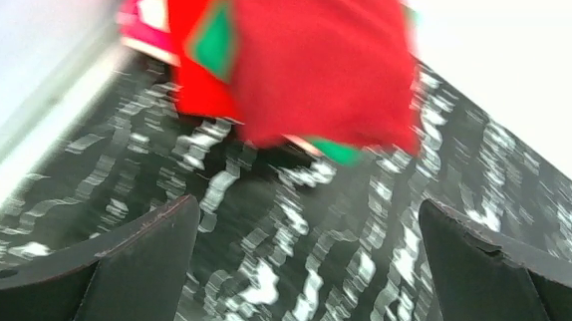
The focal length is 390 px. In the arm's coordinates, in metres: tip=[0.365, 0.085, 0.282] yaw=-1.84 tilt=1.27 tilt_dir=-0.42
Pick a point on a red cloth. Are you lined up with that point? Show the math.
Red cloth: pixel (324, 71)
Where the gripper would land if lowered straight down: (185, 268)
Offset right in the image ≈ 0.074 m
Offset up in the image ≈ 0.161 m
Image right, in the arm's axes = (cos(yaw), sin(yaw)) = (cos(-1.84), sin(-1.84)) = (-0.266, -0.964)
Image up, in the arm's axes = (-sin(yaw), cos(yaw)) = (0.964, -0.266)
Move = offset right × image right + offset up × image up = 0.074 × (-0.266, -0.964) + 0.161 × (0.964, -0.266) = (0.136, -0.114) m
Target = tip + move = (0.365, 0.085) + (0.136, -0.114) = (0.501, -0.029) m
Distance to move = √(0.136² + (-0.114)²) = 0.177 m
Lined up (within 0.02 m)? 0.177 ≥ 0.02, so no
